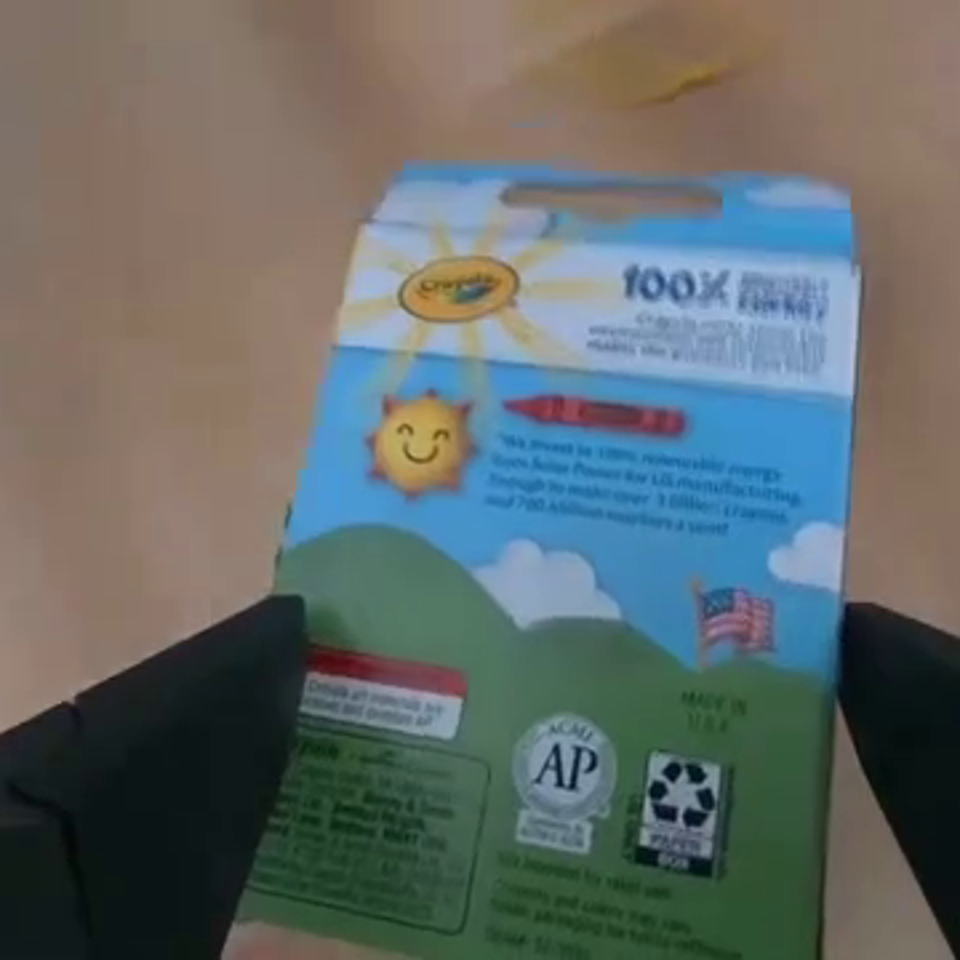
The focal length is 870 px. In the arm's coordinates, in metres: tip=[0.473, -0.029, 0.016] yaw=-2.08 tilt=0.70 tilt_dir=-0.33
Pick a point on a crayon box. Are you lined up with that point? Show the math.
Crayon box: pixel (574, 534)
Where the gripper would land if lowered vertically: (585, 632)
Gap right in the picture ~ 0.000 m
Gap up in the picture ~ 0.010 m
Picture right, in the arm's axes = (cos(yaw), sin(yaw)) = (cos(-2.08), sin(-2.08)) = (-0.487, -0.873)
Picture up, in the arm's axes = (-sin(yaw), cos(yaw)) = (0.873, -0.487)
Move = gap right * picture right + gap up * picture up = 0.000 * (-0.487, -0.873) + 0.010 * (0.873, -0.487) = (0.009, -0.005) m
Goal = tip + move = (0.473, -0.029) + (0.009, -0.005) = (0.482, -0.034) m
Length of the move = sqrt(0.009**2 + (-0.005)**2) = 0.010 m
Lined up (within 0.02 m)? 0.010 < 0.02, so yes
